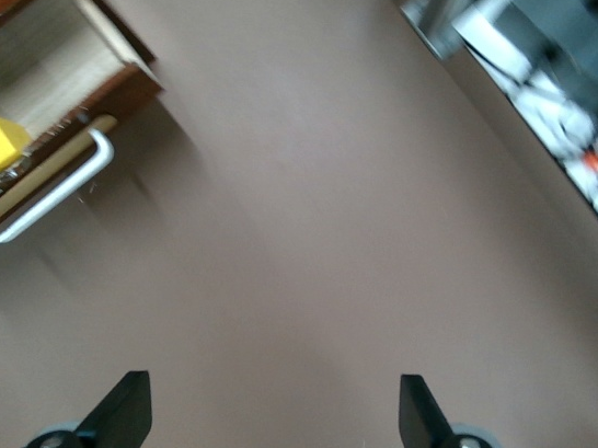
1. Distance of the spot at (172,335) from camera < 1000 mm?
Yes
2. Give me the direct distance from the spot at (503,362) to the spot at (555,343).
76 mm
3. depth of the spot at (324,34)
594 mm
